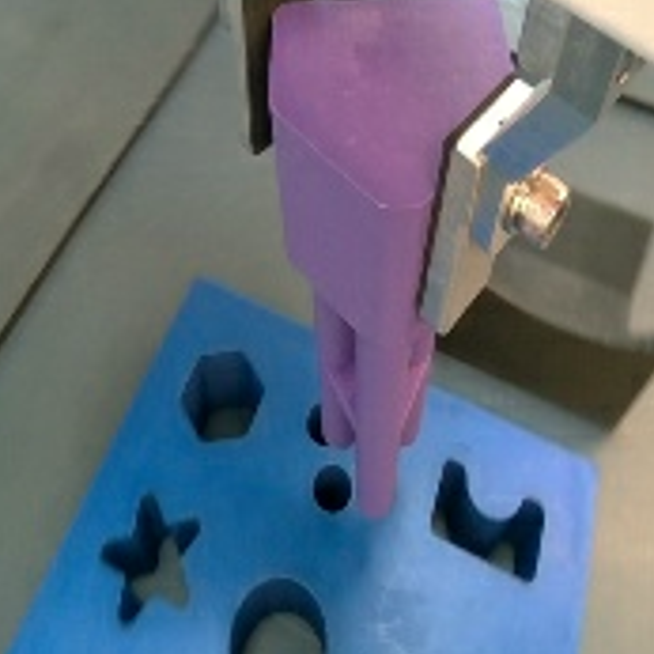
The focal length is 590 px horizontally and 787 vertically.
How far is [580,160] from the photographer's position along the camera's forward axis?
0.455 meters

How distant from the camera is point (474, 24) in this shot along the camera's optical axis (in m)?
0.145

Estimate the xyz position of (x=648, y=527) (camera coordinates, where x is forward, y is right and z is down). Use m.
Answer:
(0.335, 0.181, 0.085)

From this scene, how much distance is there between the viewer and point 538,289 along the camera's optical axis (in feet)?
1.299

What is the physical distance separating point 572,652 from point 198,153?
0.346 metres

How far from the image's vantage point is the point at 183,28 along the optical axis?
1.608 feet

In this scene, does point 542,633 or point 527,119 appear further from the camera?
point 542,633

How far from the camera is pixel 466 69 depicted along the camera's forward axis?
13.9 centimetres

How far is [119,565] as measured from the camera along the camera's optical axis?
0.290 meters

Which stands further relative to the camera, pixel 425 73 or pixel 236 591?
pixel 236 591

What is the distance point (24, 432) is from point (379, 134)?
0.300 m

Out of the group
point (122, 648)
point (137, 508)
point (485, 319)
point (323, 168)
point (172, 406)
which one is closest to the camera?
point (323, 168)

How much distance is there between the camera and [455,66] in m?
0.140

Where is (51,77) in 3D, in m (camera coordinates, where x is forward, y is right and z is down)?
(0.387, -0.183, -0.124)

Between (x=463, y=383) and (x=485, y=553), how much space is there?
0.083 metres

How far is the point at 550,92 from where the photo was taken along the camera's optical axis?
0.331ft

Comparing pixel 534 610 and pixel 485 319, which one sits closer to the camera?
pixel 534 610

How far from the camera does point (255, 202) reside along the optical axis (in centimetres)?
42.8

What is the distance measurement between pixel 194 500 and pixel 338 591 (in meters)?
0.075

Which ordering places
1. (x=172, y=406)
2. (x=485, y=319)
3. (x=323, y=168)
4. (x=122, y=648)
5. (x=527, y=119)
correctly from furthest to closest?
(x=485, y=319)
(x=172, y=406)
(x=122, y=648)
(x=323, y=168)
(x=527, y=119)

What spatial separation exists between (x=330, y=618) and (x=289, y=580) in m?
0.023

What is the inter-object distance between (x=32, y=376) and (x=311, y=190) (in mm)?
286

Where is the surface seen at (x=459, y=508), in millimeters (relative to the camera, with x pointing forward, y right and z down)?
(306, 68, 70)
